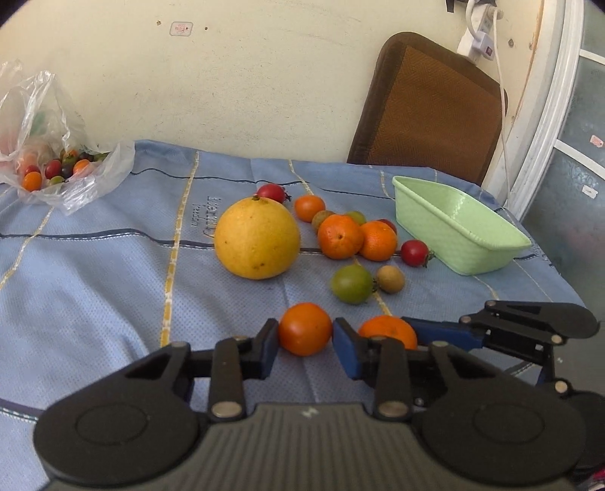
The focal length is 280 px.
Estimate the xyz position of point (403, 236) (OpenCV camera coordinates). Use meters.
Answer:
(0.116, -0.031, 0.338)

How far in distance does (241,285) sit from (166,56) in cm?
38.8

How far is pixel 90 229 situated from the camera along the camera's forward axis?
19.7cm

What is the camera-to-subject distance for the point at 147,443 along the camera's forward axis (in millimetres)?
42

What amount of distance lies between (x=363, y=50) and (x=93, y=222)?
470 mm

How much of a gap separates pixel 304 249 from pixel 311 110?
0.303m

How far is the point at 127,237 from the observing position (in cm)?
19.8

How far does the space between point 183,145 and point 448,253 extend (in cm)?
43.0

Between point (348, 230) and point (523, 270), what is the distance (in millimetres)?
336

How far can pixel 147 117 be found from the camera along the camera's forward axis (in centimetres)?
35.9

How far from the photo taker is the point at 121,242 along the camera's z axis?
0.194 meters

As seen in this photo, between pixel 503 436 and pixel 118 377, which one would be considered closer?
pixel 503 436

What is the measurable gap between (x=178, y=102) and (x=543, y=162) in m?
0.784

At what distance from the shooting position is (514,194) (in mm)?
583

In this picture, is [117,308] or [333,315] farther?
[333,315]

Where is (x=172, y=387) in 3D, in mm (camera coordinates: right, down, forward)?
(-38, 36, 67)

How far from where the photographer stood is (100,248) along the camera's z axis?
185 mm

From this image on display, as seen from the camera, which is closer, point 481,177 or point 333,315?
point 333,315

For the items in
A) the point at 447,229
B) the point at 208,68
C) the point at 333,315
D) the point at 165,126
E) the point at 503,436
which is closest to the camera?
the point at 503,436

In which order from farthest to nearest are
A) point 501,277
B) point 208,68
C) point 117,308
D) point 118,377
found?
point 208,68
point 501,277
point 117,308
point 118,377

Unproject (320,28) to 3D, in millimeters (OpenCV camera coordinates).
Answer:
(18, -374, 339)

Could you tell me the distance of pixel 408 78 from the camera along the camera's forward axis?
40.0cm

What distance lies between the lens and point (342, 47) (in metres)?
0.369
